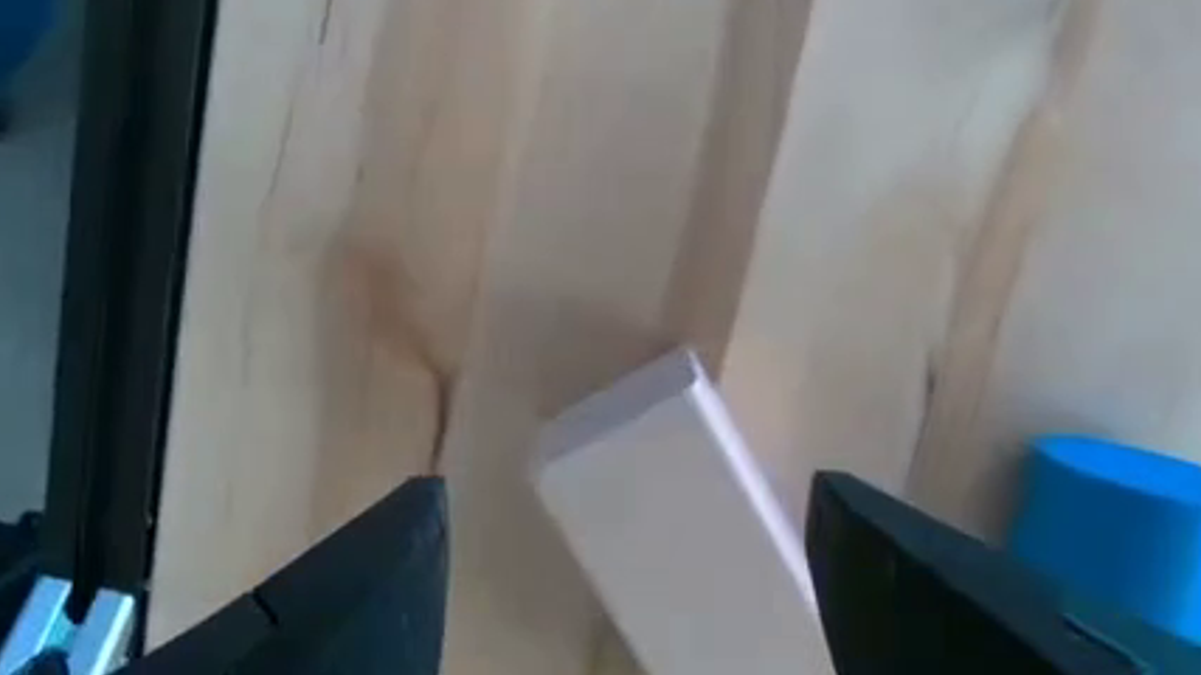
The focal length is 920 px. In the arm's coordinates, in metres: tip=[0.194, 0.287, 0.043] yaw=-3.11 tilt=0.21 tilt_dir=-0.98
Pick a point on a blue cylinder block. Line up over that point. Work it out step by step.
Blue cylinder block: at (1134, 538)
Spot straight below the gripper: (644, 446)
Offset right in the picture ~ 0.073 m
Offset up in the picture ~ -0.012 m
Picture right, in the arm's axes = (cos(yaw), sin(yaw)) = (cos(-3.11), sin(-3.11)) = (-1.000, -0.032)
Picture up, in the arm's axes = (-sin(yaw), cos(yaw)) = (0.032, -1.000)
Move = offset right * picture right + offset up * picture up = 0.073 * (-1.000, -0.032) + (-0.012) * (0.032, -1.000) = (-0.073, 0.010) m
Target = tip + move = (0.194, 0.287) + (-0.073, 0.010) = (0.121, 0.297) m
Length of the move = sqrt((-0.073)**2 + 0.010**2) = 0.074 m
Already lined up (within 0.02 m)? 0.074 >= 0.02, so no
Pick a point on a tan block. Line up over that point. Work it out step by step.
Tan block: at (682, 563)
Spot straight below the gripper: (644, 446)
Offset right in the picture ~ 0.006 m
Offset up in the picture ~ -0.019 m
Picture right, in the arm's axes = (cos(yaw), sin(yaw)) = (cos(-3.11), sin(-3.11)) = (-1.000, -0.032)
Picture up, in the arm's axes = (-sin(yaw), cos(yaw)) = (0.032, -1.000)
Move = offset right * picture right + offset up * picture up = 0.006 * (-1.000, -0.032) + (-0.019) * (0.032, -1.000) = (-0.007, 0.019) m
Target = tip + move = (0.194, 0.287) + (-0.007, 0.019) = (0.187, 0.306) m
Length of the move = sqrt((-0.007)**2 + 0.019**2) = 0.02025 m
Already lined up (within 0.02 m)? 0.02025 >= 0.02, so no
